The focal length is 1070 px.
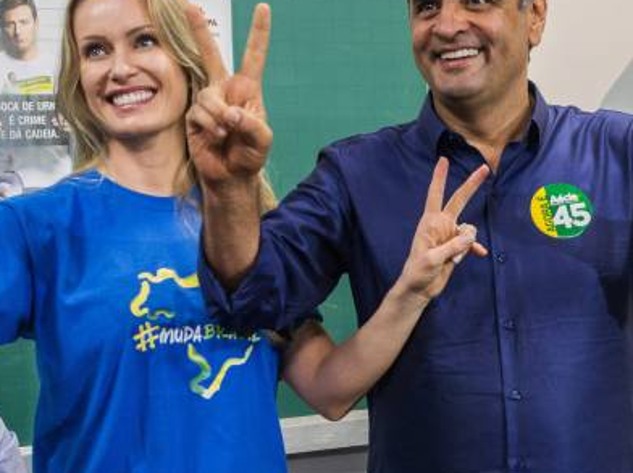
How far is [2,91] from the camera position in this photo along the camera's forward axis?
7.64 ft

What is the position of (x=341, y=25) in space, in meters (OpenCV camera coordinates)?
(0.06, -0.53, 2.66)

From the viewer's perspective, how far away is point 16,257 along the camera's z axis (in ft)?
4.15

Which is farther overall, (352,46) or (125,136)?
(352,46)

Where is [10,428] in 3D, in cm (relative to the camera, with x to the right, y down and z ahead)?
(-68, 43, 239)

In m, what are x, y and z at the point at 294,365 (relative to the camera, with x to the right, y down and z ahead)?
(-0.03, 0.17, 1.44)

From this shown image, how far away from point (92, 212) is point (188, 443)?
30 centimetres

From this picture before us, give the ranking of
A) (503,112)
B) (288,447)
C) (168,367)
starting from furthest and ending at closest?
1. (288,447)
2. (503,112)
3. (168,367)

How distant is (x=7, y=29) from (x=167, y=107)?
1.11 m

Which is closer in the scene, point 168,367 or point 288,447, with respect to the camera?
point 168,367

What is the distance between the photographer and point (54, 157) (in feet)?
7.84

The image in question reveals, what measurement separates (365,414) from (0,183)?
1.05 meters

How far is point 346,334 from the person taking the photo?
2678mm

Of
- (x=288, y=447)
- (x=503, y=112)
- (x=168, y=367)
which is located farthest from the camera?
(x=288, y=447)

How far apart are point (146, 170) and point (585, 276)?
593 millimetres

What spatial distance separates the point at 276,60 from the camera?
260cm

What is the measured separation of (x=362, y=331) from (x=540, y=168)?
0.33m

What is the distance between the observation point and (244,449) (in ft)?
4.21

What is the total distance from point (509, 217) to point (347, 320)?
1282mm

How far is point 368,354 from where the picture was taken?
139cm

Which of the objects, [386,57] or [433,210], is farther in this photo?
[386,57]

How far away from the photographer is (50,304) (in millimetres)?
1286

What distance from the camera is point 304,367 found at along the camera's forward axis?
1.43 meters
